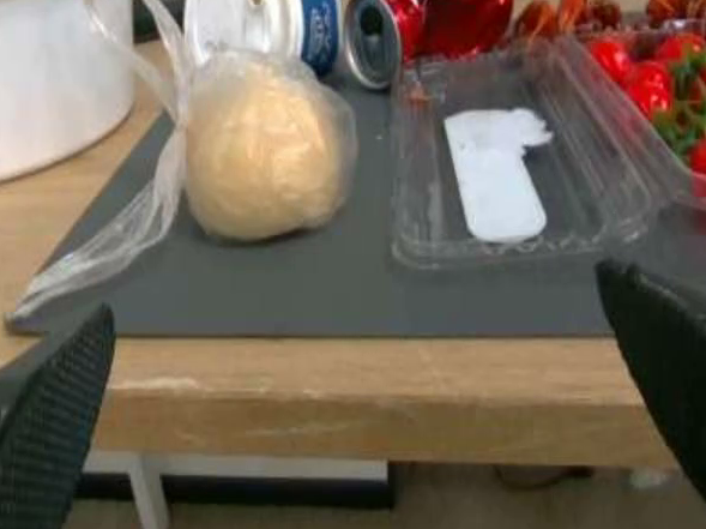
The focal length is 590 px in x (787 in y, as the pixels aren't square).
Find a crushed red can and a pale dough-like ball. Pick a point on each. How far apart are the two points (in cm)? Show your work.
Crushed red can: pixel (441, 6), depth ~ 42.3 cm
Pale dough-like ball: pixel (265, 140), depth ~ 26.5 cm
Gap across the image ~ 15.1 cm
Depth gap = 42.3 - 26.5 = 15.8 cm
Total distance = sqrt(gap across the image**2 + depth gap**2) = sqrt(15.1**2 + 15.8**2) = 21.9 cm
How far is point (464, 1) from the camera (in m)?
0.432
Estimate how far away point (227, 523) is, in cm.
114.9
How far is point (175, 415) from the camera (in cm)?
21.2
